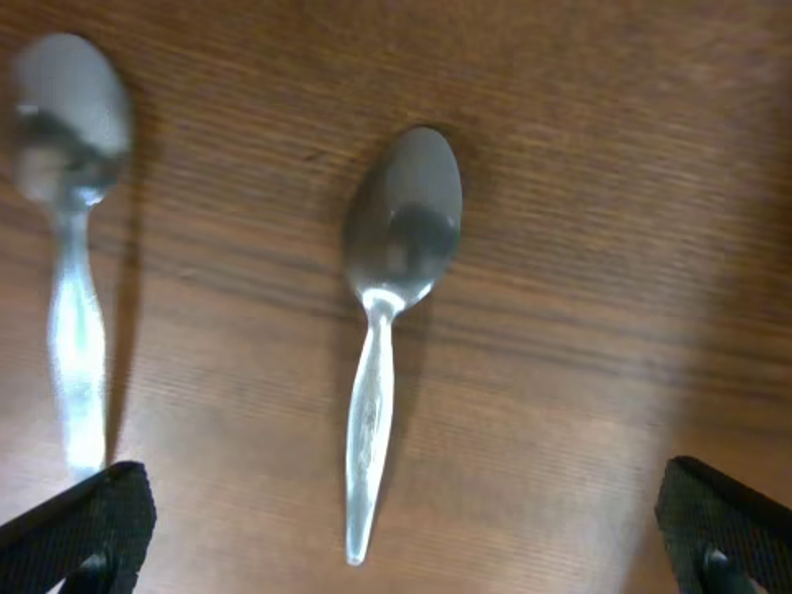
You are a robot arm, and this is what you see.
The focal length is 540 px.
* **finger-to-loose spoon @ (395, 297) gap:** 5.5 centimetres
